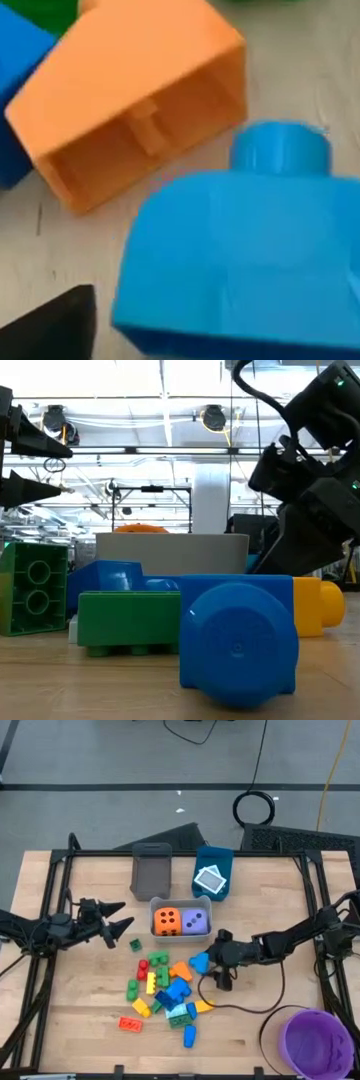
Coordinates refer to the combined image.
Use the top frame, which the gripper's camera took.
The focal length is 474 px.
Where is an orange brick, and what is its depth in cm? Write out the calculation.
Location: (129, 90)
Edge pixels: (16, 138), (222, 17)
Span in the image = √((222 − 16)² + (138 − 17)²) = 239 px
Real span ≈ 6.3 cm
Distance from the camera = focal length × real span / span in the image = 474 × 6.3 / 239 = 12.5 cm
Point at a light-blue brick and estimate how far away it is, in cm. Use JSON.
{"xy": [275, 265], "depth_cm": 8.6}
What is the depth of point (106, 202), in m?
0.141
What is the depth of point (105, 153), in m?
0.133
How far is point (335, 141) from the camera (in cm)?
14.4
